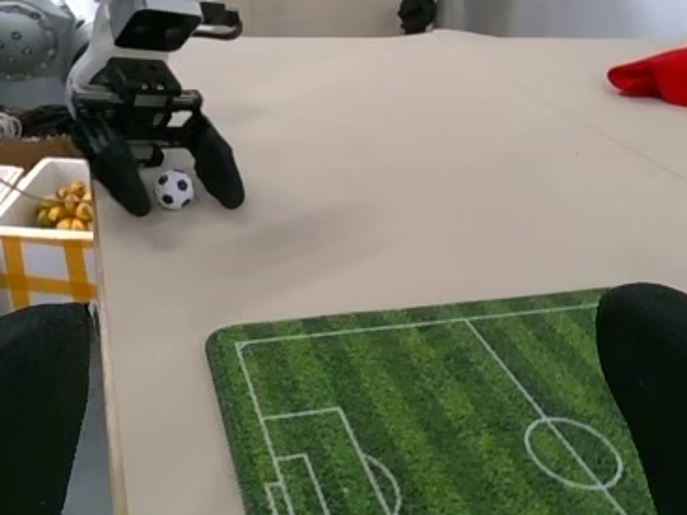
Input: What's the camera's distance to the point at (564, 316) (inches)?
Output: roughly 13.8 inches
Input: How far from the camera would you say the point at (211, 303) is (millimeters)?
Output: roughly 339 millimeters
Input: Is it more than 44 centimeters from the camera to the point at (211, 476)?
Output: no
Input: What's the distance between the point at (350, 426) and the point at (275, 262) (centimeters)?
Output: roughly 13.1 centimeters
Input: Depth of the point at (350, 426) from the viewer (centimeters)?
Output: roughly 27.0 centimeters
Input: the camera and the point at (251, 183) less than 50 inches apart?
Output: yes
